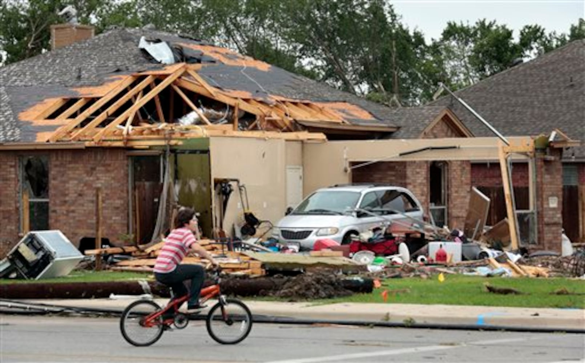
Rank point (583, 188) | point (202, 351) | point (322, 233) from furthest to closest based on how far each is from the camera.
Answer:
1. point (583, 188)
2. point (322, 233)
3. point (202, 351)

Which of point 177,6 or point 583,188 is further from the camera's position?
point 177,6

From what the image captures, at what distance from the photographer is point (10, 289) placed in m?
20.4

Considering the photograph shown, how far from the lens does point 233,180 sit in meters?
29.6

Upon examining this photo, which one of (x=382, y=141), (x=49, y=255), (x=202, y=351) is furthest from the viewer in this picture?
(x=382, y=141)

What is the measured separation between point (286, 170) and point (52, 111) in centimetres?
618

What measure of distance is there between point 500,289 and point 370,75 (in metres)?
52.0

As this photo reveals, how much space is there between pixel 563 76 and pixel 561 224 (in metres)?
17.1

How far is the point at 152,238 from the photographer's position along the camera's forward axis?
1145 inches

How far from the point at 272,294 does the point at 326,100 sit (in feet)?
60.1

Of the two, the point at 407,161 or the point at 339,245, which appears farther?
the point at 407,161

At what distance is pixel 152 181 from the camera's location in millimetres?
29719

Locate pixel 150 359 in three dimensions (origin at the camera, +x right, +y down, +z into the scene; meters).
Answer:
(-1.55, 1.96, 13.66)

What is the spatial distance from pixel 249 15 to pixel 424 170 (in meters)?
35.4

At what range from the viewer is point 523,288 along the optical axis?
20.2 meters

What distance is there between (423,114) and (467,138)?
419 centimetres

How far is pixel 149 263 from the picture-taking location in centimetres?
2528

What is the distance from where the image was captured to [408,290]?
20469 mm

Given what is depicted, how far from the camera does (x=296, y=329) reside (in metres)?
17.0

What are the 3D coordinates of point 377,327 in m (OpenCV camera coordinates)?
(1.17, 2.02, 17.20)

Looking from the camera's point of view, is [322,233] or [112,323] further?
[322,233]

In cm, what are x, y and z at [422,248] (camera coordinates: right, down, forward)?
(284, 148, 2736)

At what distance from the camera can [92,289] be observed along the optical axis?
20.2 metres
